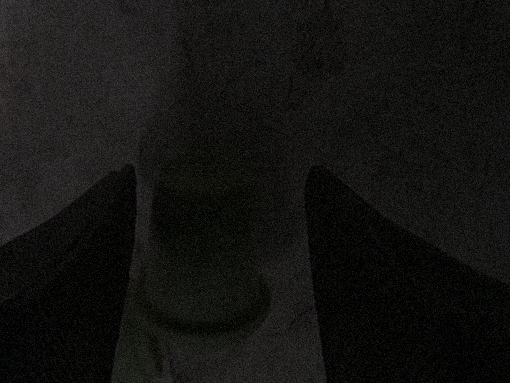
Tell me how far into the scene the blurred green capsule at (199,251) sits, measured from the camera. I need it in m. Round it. 0.14
